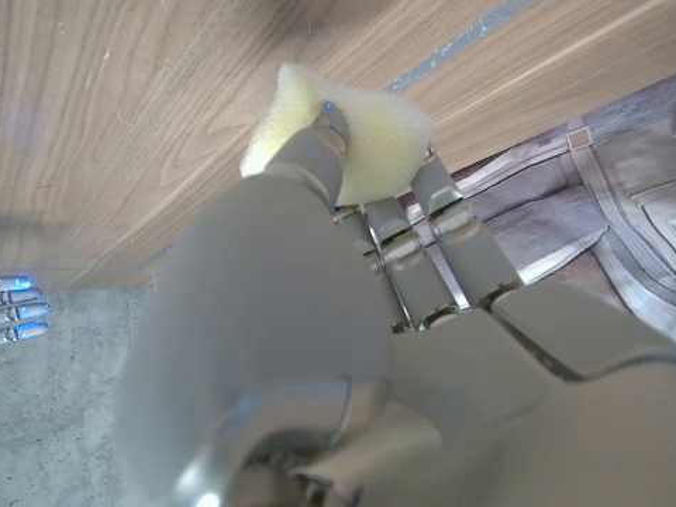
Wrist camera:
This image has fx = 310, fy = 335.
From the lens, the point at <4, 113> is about 26.4 cm away.
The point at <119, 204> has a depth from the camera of 44.2 cm.
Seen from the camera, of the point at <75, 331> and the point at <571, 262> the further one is the point at <75, 331>.
